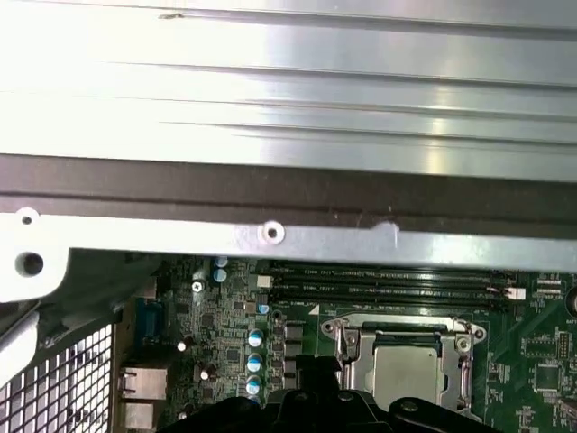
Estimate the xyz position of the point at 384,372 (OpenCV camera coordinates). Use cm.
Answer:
(5.8, 9.0, 21.3)

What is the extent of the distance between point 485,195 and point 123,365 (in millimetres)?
193

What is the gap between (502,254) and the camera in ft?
0.238

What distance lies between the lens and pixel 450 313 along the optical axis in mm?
220

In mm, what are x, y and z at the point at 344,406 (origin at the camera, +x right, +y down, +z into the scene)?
(16, 53, 101)

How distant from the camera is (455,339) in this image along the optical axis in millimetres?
216

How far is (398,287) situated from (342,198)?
164 millimetres

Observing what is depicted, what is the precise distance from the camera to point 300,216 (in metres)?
0.072

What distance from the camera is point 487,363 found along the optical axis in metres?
0.222

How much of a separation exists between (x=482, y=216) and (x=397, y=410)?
0.062 meters

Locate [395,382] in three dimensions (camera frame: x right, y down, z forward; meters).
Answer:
(0.065, 0.097, 0.213)

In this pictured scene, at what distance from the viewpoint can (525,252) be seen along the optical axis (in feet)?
0.238

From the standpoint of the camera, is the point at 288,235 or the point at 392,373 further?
the point at 392,373

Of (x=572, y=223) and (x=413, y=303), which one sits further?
(x=413, y=303)

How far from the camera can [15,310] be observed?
0.269 feet

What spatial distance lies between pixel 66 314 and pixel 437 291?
0.196m

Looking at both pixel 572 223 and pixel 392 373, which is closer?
pixel 572 223

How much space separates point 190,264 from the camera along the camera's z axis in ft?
0.724

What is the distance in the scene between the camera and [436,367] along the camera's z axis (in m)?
0.214

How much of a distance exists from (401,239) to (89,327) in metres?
0.148

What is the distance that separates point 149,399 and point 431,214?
0.188 m
